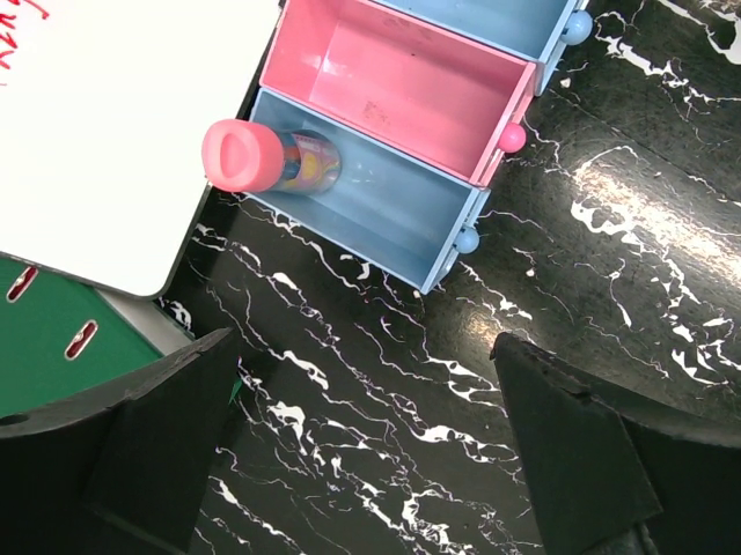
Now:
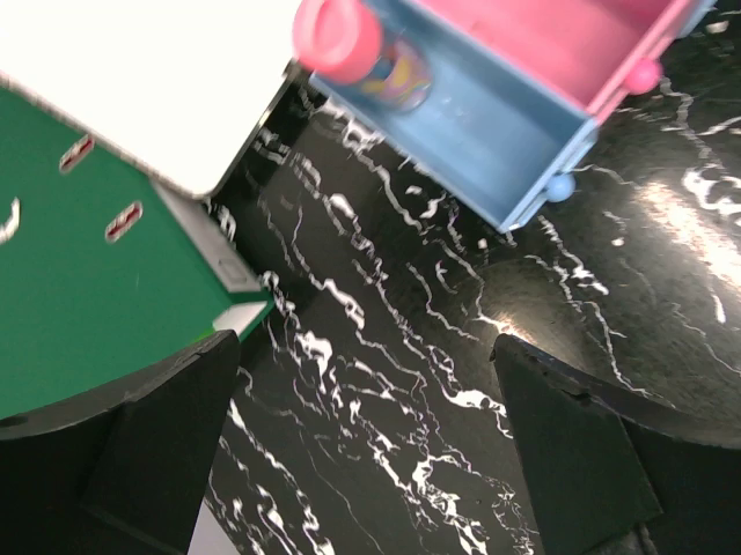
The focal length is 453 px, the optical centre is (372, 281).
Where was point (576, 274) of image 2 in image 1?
[502, 307]
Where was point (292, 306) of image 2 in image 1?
[259, 381]
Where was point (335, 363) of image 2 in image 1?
[309, 426]
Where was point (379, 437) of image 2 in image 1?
[364, 486]
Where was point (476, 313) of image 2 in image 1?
[425, 357]
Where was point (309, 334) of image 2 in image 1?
[280, 404]
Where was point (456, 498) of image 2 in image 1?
[446, 527]
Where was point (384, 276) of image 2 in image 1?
[337, 338]
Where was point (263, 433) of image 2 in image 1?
[256, 504]
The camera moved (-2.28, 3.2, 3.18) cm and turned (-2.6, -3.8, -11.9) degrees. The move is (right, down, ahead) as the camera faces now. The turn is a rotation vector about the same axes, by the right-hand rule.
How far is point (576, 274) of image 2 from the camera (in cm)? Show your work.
Match in image 1: (502, 307)
Lens distortion: small
Without the rotation = (502, 307) rotated by (2.6, 3.8, 11.9) degrees = (528, 317)
Parallax in x = 528 - 576 = -48 px
Pixels from centre = 528 - 372 = 156 px
Depth = (focal length * move right - pixels from centre * move ahead) / parallax = (453 * (-2.28) - 156 * 3.18) / (-48) = (-1032.84 - 496.08) / (-48) = -1528.92 / (-48) = 31.9 cm
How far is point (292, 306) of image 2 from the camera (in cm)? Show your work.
Match in image 1: (259, 381)
Lens distortion: small
Without the rotation = (259, 381) rotated by (2.6, 3.8, 11.9) degrees = (275, 337)
Parallax in y = 337 - 306 = 31 px
Pixels from centre = 337 - 281 = 56 px
Depth = (focal length * move down - pixels from centre * move ahead) / parallax = (453 * 3.2 - 56 * 3.18) / 31 = (1449.6 - 178.08) / 31 = 1271.52 / 31 = 41.0 cm
